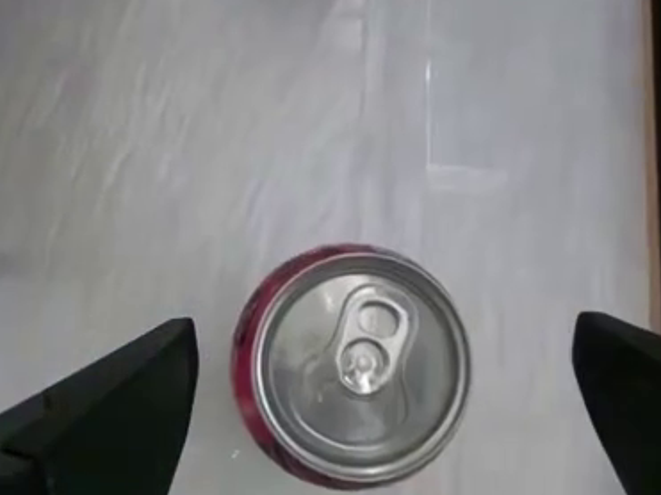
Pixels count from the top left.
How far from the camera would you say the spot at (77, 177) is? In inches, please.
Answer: Depth: 11 in.
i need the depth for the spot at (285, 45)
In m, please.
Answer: 0.30 m or so.
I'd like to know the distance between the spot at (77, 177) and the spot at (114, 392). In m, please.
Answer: I'd say 0.22 m.
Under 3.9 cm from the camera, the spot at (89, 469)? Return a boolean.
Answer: False
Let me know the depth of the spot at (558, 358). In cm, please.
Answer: 27 cm or so.
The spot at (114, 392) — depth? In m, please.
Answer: I'd estimate 0.08 m.
